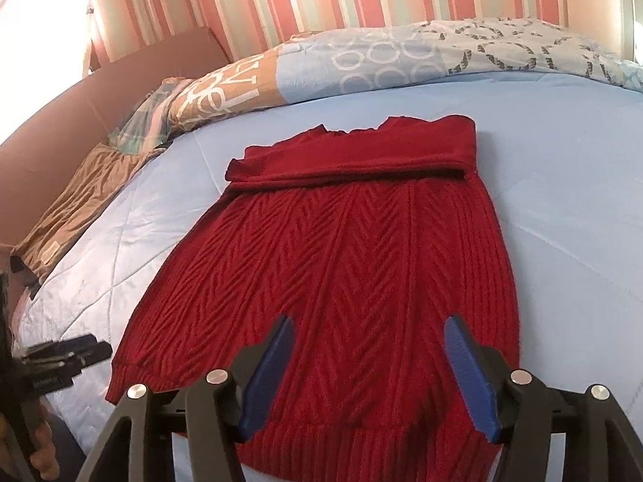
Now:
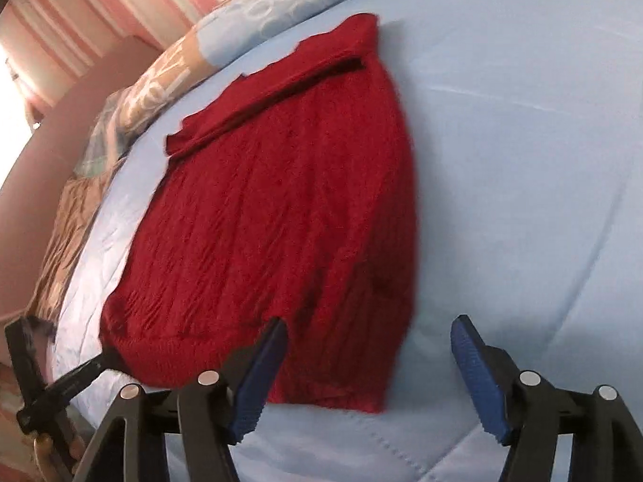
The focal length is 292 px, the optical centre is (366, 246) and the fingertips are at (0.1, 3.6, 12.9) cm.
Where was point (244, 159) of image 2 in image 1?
[328, 233]
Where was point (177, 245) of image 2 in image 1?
[233, 294]
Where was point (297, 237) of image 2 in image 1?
[404, 354]
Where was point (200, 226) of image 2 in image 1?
[268, 286]
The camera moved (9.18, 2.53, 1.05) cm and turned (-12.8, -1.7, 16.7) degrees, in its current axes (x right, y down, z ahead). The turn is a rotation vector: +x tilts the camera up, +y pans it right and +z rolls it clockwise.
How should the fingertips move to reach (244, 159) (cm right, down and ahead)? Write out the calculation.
Same point in image 1: (328, 233)
Lens distortion: too large to triangulate
Depth ≈ 29.1 cm
Right of the camera ≈ -13.4 cm
Down from the camera ≈ -9.5 cm
Offset = (right, down, depth) - fingertips = (-13.4, -9.5, 29.1) - (0.1, 3.6, 12.9) = (-13.5, -13.1, 16.2) cm
If I closed now, would that point be between the fingertips? no
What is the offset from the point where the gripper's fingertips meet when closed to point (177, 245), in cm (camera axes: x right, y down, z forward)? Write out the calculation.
Same point in image 1: (233, 294)
Lens distortion: too large to triangulate
Depth ≈ 27.0 cm
Right of the camera ≈ -20.7 cm
Down from the camera ≈ 0.0 cm
Offset = (right, down, depth) - fingertips = (-20.7, 0.0, 27.0) - (0.1, 3.6, 12.9) = (-20.8, -3.6, 14.1) cm
If I closed now, would that point be between the fingertips? no
